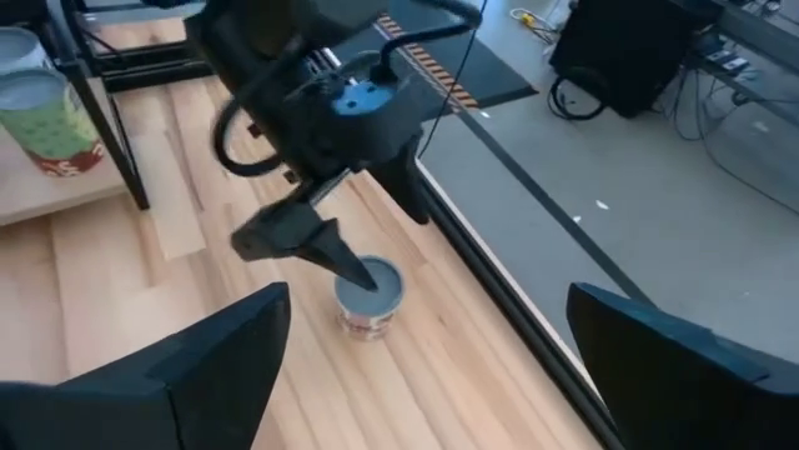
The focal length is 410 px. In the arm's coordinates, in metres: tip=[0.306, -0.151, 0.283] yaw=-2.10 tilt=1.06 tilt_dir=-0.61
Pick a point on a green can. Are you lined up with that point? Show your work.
Green can: at (45, 119)
Where the gripper would land, going straight down: below the image
Offset right in the image: about -0.311 m
Offset up in the image: about 0.255 m
Image right, in the arm's axes = (cos(yaw), sin(yaw)) = (cos(-2.10), sin(-2.10)) = (-0.505, -0.863)
Image up, in the arm's axes = (-sin(yaw), cos(yaw)) = (0.863, -0.505)
Move = offset right * image right + offset up * image up = -0.311 * (-0.505, -0.863) + 0.255 * (0.863, -0.505) = (0.377, 0.140) m
Goal = tip + move = (0.306, -0.151) + (0.377, 0.140) = (0.683, -0.011) m
Distance to move = sqrt(0.377^2 + 0.140^2) = 0.402 m
Lined up (within 0.02 m)? 0.402 >= 0.02, so no
